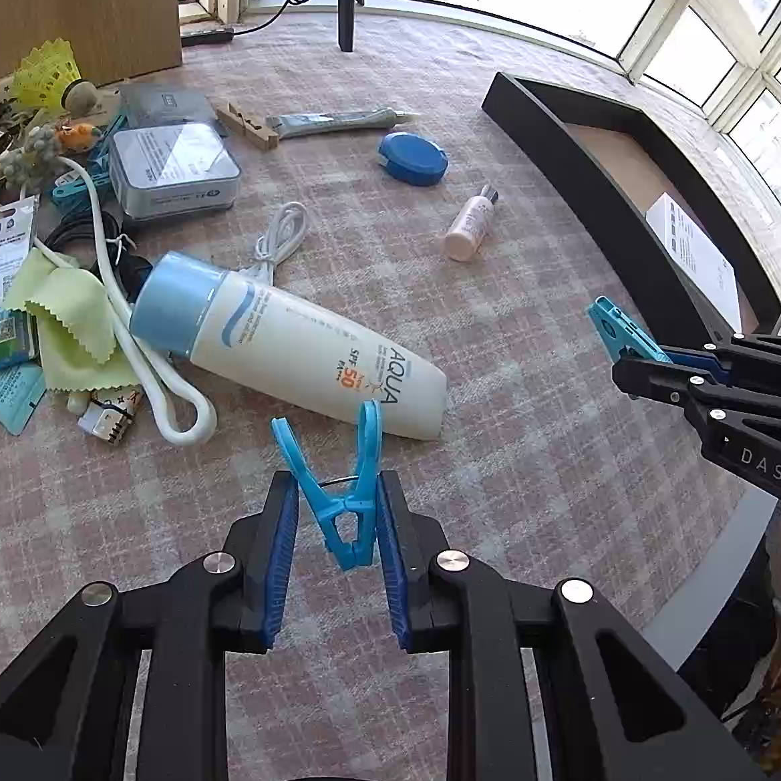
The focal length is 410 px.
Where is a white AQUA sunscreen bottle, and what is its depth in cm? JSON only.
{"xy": [290, 343], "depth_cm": 15.9}
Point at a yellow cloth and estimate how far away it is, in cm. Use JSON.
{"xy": [75, 317], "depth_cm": 14.3}
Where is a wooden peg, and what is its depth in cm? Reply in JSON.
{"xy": [247, 122], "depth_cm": 24.5}
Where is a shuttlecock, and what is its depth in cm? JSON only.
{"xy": [53, 79], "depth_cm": 18.3}
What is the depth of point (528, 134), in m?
0.288
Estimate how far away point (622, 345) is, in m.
0.175
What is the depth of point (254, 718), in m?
0.129
